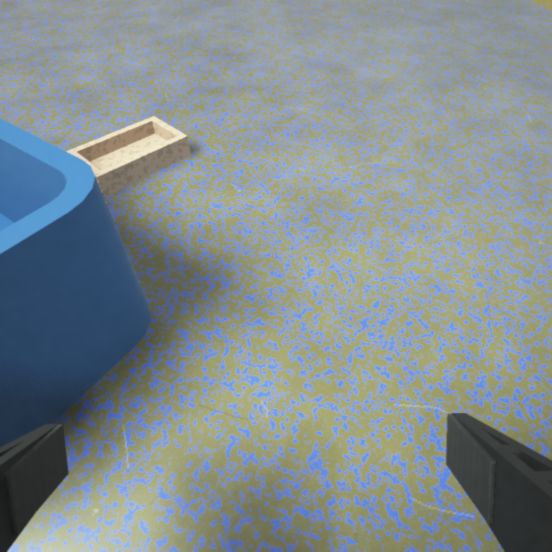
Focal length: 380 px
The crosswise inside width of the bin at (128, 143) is 3.2 centimetres.
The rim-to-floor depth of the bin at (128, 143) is 1.0 centimetres.
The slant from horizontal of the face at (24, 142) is 0°.
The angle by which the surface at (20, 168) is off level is 90°.
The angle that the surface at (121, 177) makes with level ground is 90°.
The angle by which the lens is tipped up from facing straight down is 41°.
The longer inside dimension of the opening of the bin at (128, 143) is 6.0 centimetres.
